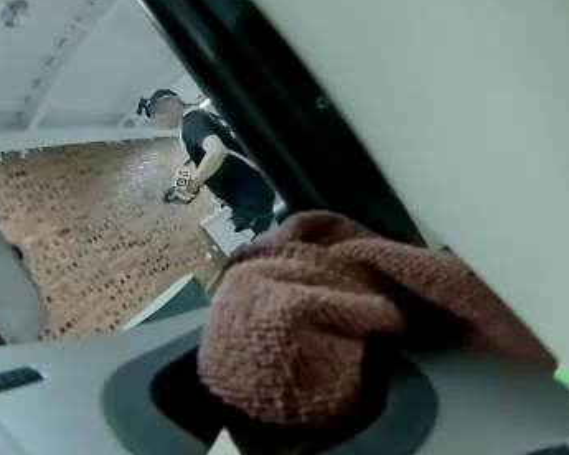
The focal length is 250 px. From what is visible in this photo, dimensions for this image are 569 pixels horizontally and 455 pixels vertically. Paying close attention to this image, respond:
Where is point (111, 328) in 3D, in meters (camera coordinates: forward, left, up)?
(1.776, 1.374, -0.887)

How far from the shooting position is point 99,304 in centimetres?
178.7

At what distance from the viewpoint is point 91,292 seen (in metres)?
1.765

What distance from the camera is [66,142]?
2030 mm

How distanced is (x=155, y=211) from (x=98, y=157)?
0.956m

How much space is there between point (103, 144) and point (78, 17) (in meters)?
1.611

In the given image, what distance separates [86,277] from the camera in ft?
5.837

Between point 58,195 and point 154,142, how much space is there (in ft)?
6.619

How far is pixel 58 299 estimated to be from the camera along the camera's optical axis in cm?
149.5

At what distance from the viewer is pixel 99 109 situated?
248.6 cm

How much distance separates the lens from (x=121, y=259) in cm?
216.5

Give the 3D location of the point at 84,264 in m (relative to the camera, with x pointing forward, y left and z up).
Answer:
(1.811, 1.680, -0.392)

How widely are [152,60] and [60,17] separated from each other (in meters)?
1.398

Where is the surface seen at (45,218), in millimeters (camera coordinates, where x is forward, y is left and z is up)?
(1614, 2000, -27)

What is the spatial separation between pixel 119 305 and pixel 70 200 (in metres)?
1.084

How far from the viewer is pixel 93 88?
2068 millimetres

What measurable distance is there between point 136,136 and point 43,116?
137.7 centimetres

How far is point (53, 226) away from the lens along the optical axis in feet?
5.448
